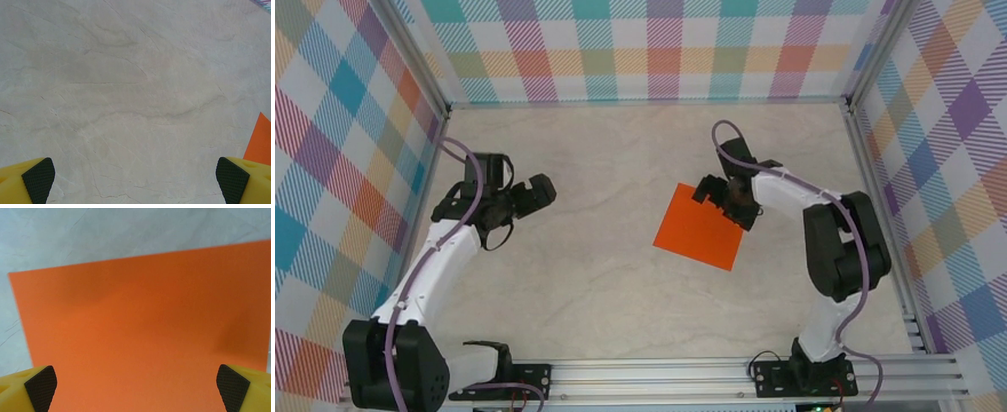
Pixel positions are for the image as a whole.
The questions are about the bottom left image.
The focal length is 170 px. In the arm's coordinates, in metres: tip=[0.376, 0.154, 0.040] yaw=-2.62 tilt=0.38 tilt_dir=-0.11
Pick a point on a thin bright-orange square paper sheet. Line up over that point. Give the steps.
Thin bright-orange square paper sheet: pixel (140, 327)
Spot straight below the gripper: (148, 349)
Gap right in the image ≈ -0.006 m
Gap up in the image ≈ 0.016 m
Image right, in the arm's axes = (cos(yaw), sin(yaw)) = (cos(-2.62), sin(-2.62)) = (-0.867, -0.498)
Image up, in the arm's axes = (-sin(yaw), cos(yaw)) = (0.498, -0.867)
Move = gap right × image right + gap up × image up = -0.006 × (-0.867, -0.498) + 0.016 × (0.498, -0.867) = (0.013, -0.011) m
Goal = tip + move = (0.376, 0.154) + (0.013, -0.011) = (0.389, 0.143) m
Distance to move = √(0.013² + (-0.011)²) = 0.017 m
Lined up before the move (within 0.02 m)? 0.017 < 0.02, so yes
